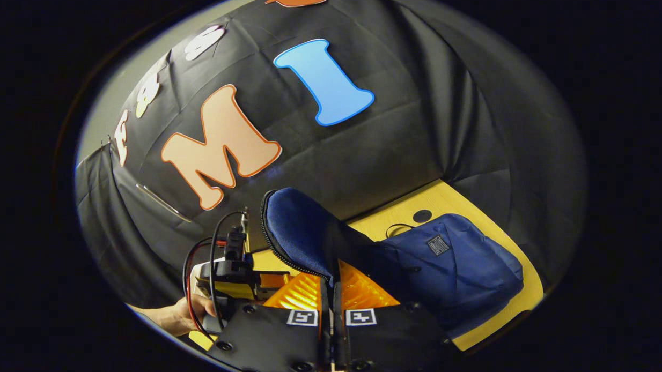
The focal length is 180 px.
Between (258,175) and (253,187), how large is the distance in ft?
0.158

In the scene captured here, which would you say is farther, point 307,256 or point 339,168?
point 339,168

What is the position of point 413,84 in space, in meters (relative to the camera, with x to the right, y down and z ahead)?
(0.213, -0.301, 0.336)

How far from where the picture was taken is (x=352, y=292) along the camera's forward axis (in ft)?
0.281

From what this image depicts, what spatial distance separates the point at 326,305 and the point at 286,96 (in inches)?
16.52

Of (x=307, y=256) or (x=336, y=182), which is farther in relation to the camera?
(x=336, y=182)

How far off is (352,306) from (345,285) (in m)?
0.022

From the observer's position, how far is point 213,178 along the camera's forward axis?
43.8cm

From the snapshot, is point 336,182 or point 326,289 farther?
point 336,182

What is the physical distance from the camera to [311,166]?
0.433 meters

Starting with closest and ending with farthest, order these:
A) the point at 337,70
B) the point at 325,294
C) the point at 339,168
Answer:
the point at 325,294, the point at 337,70, the point at 339,168

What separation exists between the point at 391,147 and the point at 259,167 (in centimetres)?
35.3

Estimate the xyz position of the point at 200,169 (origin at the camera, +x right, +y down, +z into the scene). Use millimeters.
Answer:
(-408, -61, 421)

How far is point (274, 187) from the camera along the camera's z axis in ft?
1.506

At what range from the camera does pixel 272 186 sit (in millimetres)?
457

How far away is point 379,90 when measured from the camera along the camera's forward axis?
1.120ft

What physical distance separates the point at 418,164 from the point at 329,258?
43.8 cm

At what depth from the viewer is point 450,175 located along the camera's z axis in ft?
1.514

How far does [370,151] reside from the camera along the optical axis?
16.61 inches

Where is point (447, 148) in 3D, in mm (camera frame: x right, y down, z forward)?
(347, -131, 417)

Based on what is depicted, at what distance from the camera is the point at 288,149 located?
1.331ft

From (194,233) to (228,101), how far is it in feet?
2.243

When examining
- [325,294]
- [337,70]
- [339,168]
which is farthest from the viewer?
[339,168]
